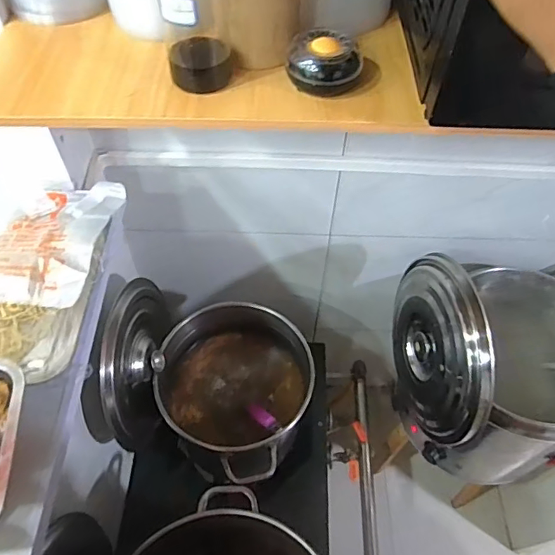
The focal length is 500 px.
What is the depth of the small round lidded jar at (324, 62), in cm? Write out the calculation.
Opposite edges: (285, 65), (363, 65)
Actual span: about 7.7 cm
Span in pixels = 363 - 285 = 78 px
Depth = focal length * actual span / span in pixels = 500 * 7.7 / 78 = 49.4 cm
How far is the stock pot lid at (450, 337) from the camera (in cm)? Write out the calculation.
Opposite edges: (438, 253), (451, 445)
Actual span: about 36.7 cm
Span in pixels = sqrt((451 - 438)^2 + (445 - 253)^2) = 192 px
Depth = focal length * actual span / span in pixels = 500 * 36.7 / 192 = 95.6 cm
